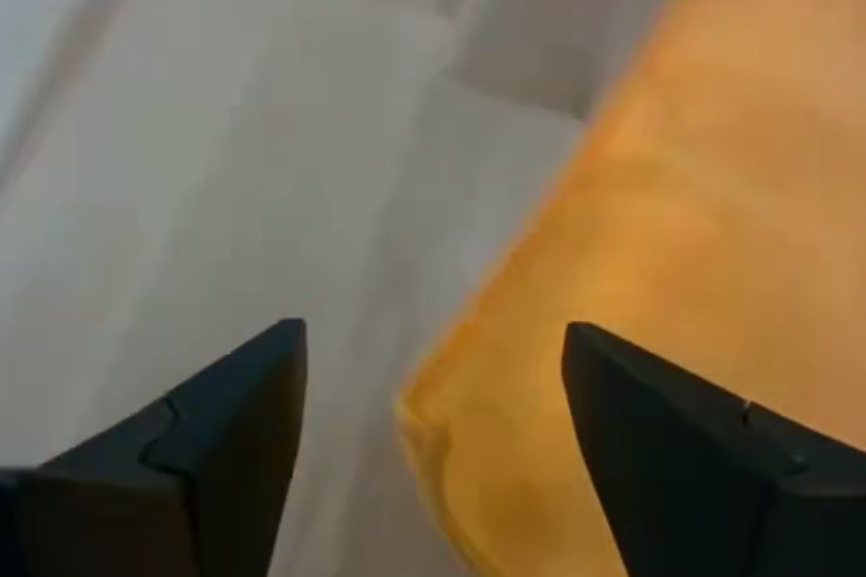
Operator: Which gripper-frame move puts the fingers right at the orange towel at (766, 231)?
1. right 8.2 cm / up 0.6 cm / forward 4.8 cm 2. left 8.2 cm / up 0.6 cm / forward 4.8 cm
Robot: 1
